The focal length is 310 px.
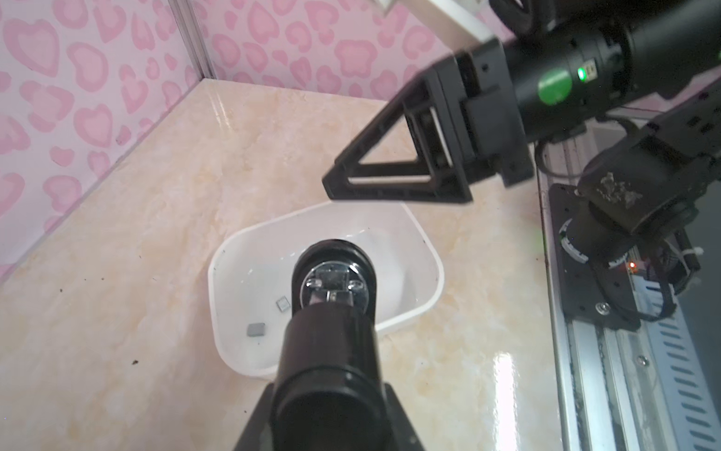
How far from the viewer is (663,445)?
12.43 inches

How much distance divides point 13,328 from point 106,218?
173 mm

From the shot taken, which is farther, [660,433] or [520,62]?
[660,433]

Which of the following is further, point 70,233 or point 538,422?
point 70,233

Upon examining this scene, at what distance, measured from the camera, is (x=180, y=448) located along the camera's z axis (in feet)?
0.958

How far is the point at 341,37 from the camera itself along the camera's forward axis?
0.630m

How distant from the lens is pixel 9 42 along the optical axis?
1.233 feet

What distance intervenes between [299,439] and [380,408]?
0.019m

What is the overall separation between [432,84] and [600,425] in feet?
1.157

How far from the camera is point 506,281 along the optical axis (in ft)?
1.343

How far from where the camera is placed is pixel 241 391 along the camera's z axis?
32.4cm

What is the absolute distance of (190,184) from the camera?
1.641ft

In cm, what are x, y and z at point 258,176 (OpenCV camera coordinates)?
(-17.6, -7.7, 51.3)

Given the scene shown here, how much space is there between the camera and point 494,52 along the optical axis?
14.1 centimetres

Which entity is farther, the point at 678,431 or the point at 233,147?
the point at 233,147

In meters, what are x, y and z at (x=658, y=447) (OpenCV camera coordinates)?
(0.265, 0.186, 0.314)

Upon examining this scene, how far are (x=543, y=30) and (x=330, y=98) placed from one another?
0.539 meters

